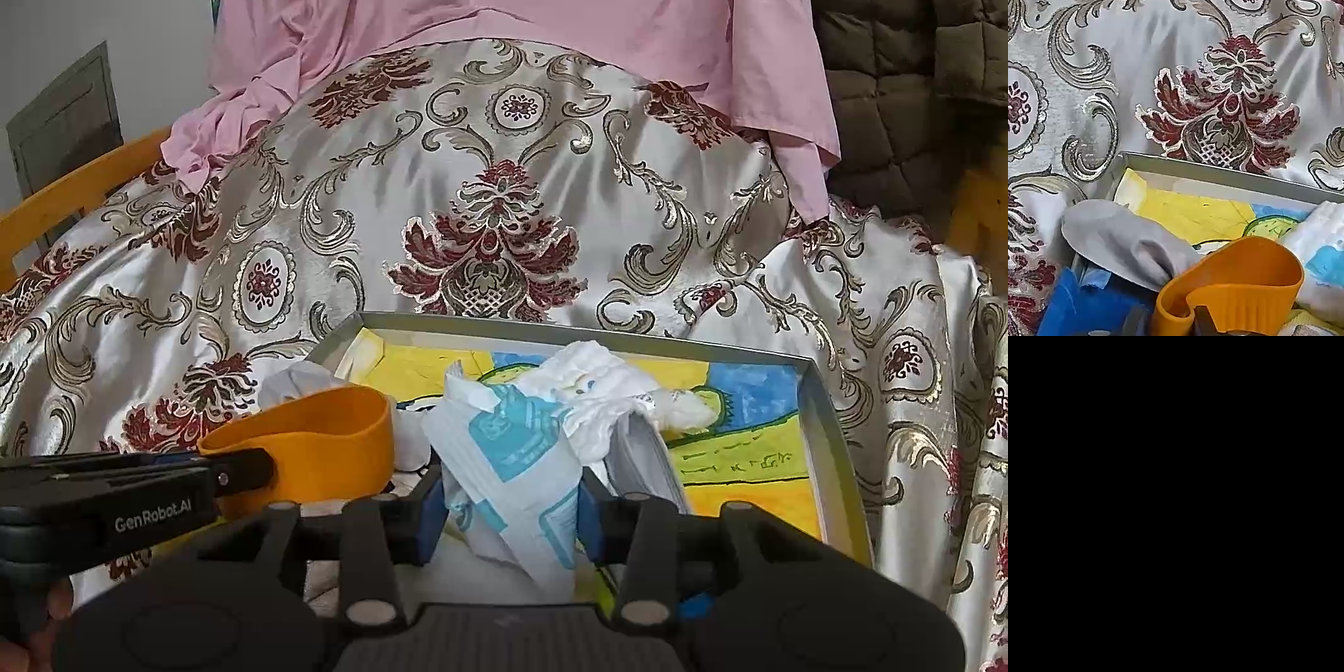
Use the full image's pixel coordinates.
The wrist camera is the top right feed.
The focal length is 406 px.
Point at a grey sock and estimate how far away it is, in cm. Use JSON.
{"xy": [1121, 242], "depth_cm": 22.2}
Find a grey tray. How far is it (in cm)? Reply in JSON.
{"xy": [1218, 176], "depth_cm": 34.2}
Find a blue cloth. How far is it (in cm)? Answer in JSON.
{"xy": [1083, 307], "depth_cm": 21.0}
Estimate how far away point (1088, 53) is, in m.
0.334
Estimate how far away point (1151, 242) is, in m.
0.216
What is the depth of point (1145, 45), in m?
0.356
